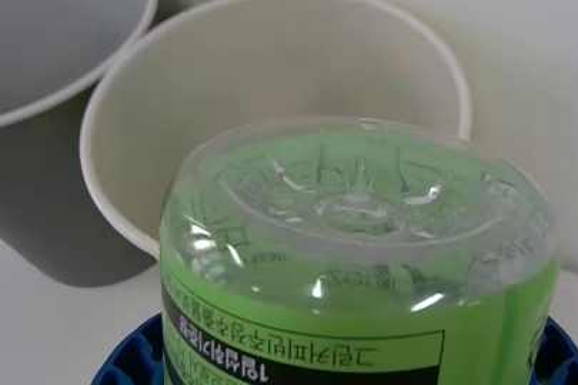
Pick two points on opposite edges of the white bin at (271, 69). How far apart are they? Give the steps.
Actual size ~ 20.7 cm
Opposite edges: (82, 166), (436, 34)
Apparent size = sqrt((436 - 82)**2 + (166 - 34)**2) = 378 px
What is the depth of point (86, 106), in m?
0.34
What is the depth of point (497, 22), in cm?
33.1
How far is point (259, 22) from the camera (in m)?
0.37
